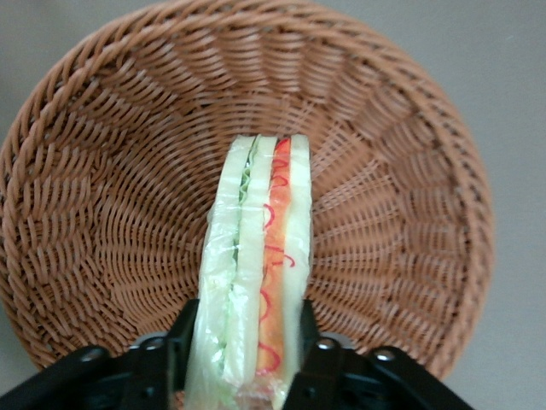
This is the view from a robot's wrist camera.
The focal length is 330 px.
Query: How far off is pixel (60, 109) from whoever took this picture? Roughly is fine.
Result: 7 in
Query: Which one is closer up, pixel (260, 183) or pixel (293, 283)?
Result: pixel (293, 283)
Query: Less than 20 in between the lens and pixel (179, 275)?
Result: yes
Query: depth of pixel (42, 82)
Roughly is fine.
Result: 7 in
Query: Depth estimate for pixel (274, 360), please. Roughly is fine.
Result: 5 in
